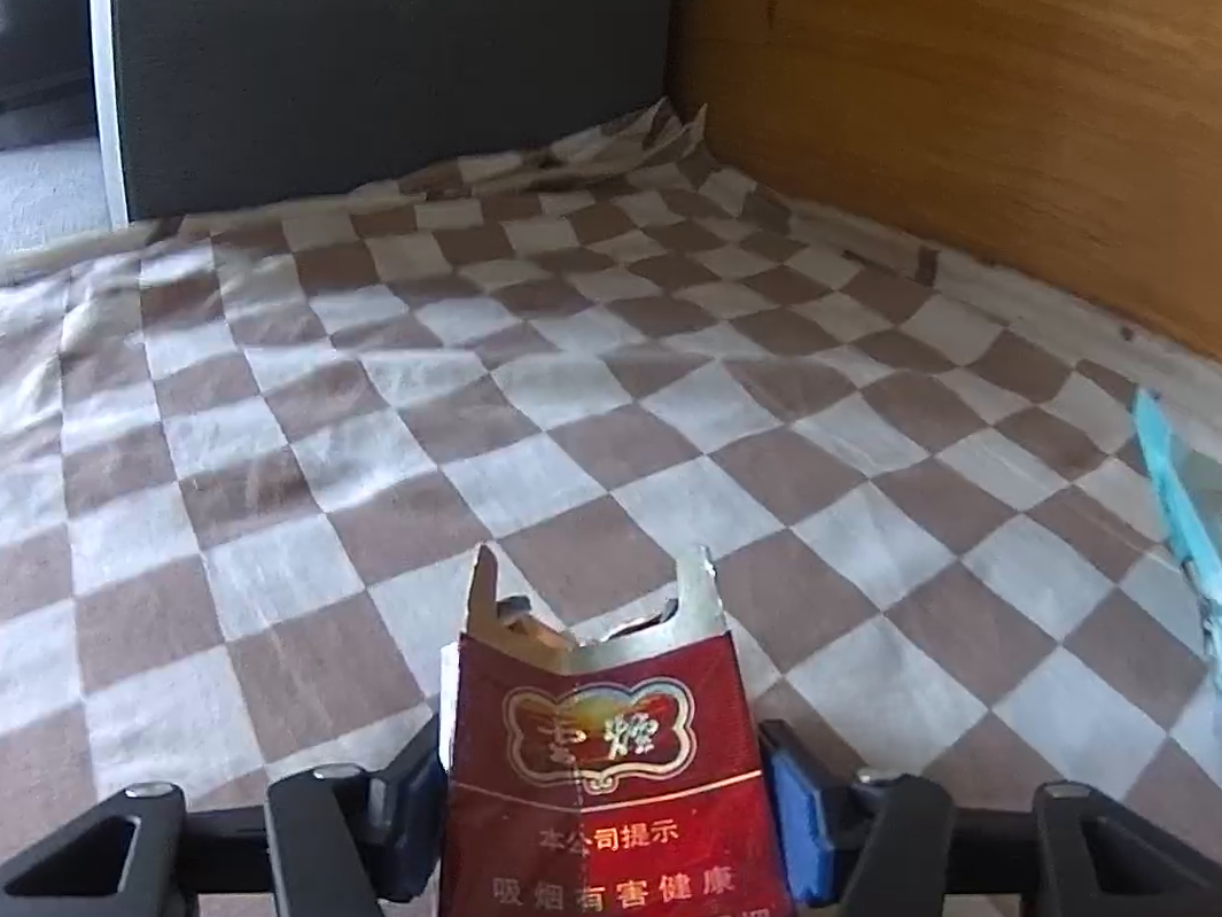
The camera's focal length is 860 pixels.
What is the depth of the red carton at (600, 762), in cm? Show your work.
True size ≈ 4.7 cm
Edges: (448, 762), (760, 762)
Size in the image = 760 − 448 = 312 px
Depth = focal length × true size / size in the image = 860 × 4.7 / 312 = 13.0 cm
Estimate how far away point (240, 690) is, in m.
0.179
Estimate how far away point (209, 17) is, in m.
0.341
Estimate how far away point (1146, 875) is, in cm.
7.6
